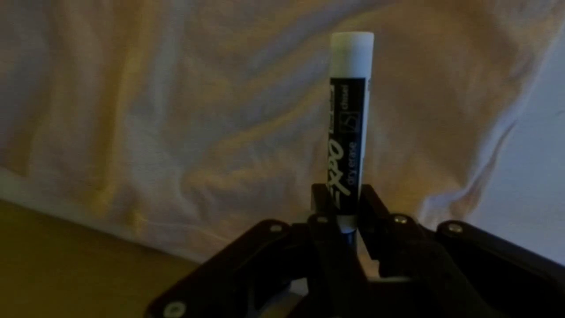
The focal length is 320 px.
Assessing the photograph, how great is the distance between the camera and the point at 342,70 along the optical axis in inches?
5.26

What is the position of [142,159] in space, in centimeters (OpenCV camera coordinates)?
(-10.8, -0.1, 24.8)

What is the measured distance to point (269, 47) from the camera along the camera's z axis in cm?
22.1

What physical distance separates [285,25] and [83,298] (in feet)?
0.751

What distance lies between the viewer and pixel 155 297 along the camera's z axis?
0.234 meters

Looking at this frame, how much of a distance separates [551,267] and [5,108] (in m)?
0.336

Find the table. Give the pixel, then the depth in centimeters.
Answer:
(530, 177), 22.8 centimeters

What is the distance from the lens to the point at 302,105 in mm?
227

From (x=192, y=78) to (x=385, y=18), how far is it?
0.137 meters

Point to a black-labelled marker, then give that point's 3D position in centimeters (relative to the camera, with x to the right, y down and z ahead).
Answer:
(348, 127), at (2.8, -1.4, 14.1)

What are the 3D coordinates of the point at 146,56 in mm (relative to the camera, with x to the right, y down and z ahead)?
(-98, -74, 231)

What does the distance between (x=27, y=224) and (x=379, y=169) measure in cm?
28.5

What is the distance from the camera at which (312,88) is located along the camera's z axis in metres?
0.224

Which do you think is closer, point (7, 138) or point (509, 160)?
point (509, 160)

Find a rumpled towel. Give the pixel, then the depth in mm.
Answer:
(238,132), 241 mm

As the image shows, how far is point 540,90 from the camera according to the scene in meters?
0.211

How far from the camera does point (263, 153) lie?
0.794ft

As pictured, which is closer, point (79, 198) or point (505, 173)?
point (505, 173)

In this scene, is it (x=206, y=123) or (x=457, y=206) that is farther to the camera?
(x=206, y=123)

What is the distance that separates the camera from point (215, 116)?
24.0 cm
